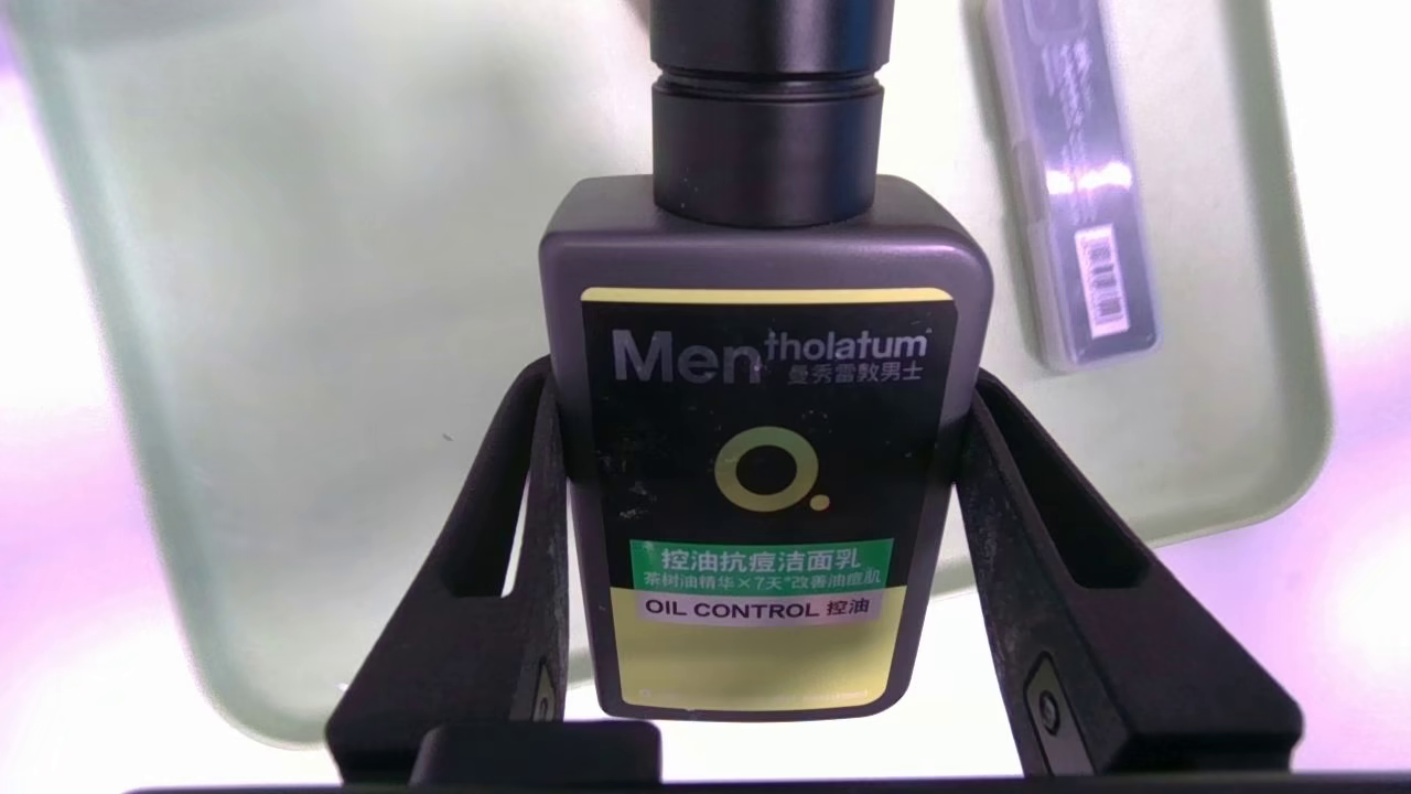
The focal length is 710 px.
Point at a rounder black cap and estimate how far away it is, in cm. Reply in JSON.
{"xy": [766, 97], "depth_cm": 9.9}
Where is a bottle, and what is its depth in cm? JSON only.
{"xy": [766, 282], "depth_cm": 10.4}
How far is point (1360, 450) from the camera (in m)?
0.258
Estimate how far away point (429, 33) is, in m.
0.226
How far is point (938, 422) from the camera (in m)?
0.115
